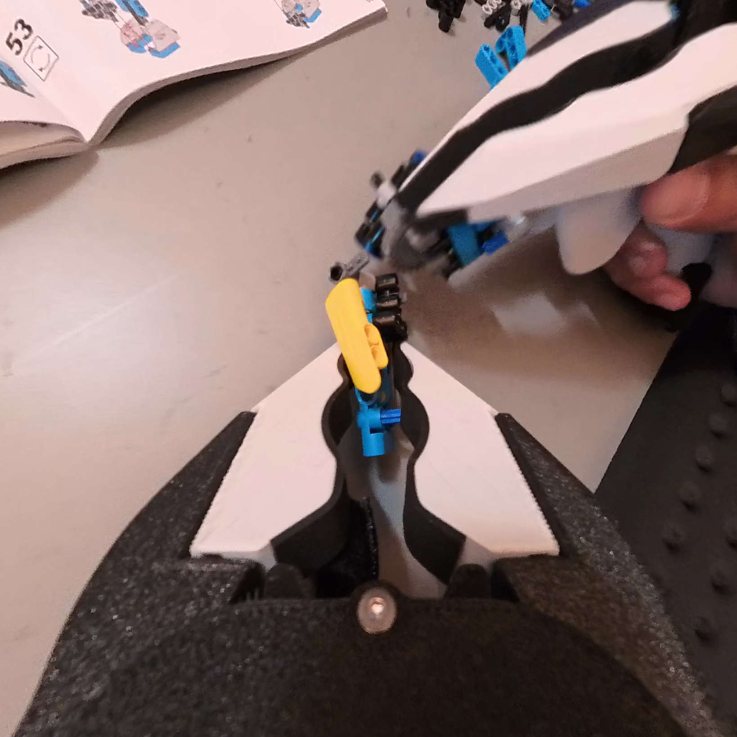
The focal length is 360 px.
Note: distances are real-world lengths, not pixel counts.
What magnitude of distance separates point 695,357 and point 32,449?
0.298m

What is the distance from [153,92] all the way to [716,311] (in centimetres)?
31.6

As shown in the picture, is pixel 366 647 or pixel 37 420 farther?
pixel 37 420

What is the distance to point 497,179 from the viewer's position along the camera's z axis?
0.095 meters

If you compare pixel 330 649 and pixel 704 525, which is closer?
pixel 330 649

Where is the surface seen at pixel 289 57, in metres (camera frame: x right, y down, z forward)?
(-0.039, -0.157, 0.189)

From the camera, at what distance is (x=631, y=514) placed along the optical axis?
0.152 metres

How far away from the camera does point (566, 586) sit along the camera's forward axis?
56mm

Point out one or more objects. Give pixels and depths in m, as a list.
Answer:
- small brick assembly (373, 340): 0.115 m
- open instruction booklet (136, 36): 0.154 m
- black studded mat (721, 504): 0.156 m
- grey table (160, 317): 0.141 m

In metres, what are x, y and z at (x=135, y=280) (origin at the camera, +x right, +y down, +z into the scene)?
(-0.088, -0.033, 0.142)

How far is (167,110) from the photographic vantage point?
16.4 centimetres

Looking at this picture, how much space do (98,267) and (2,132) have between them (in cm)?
5.0

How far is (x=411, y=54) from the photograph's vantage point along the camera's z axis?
0.213 m

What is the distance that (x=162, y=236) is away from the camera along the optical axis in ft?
0.489

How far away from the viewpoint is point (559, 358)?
184 millimetres

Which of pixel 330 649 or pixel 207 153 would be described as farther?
pixel 207 153

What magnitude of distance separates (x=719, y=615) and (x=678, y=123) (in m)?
0.180

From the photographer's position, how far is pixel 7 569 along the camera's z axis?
11.1 centimetres
